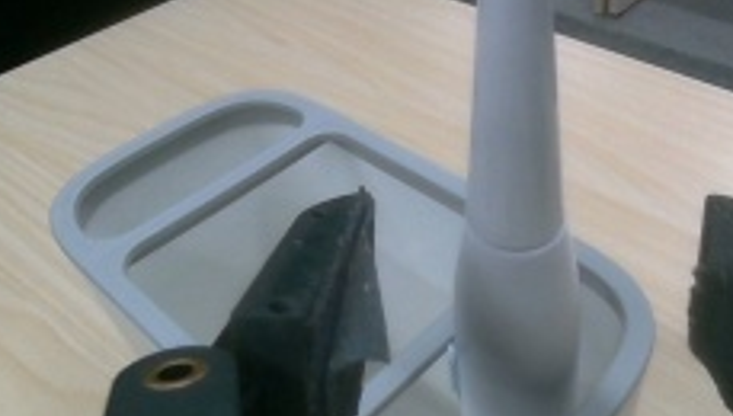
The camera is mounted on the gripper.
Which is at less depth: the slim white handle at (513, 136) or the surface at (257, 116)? the slim white handle at (513, 136)
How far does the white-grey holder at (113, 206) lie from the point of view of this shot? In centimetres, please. about 19.4 cm
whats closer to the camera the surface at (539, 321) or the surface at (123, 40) the surface at (539, 321)
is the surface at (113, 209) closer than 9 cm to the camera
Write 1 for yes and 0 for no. 0
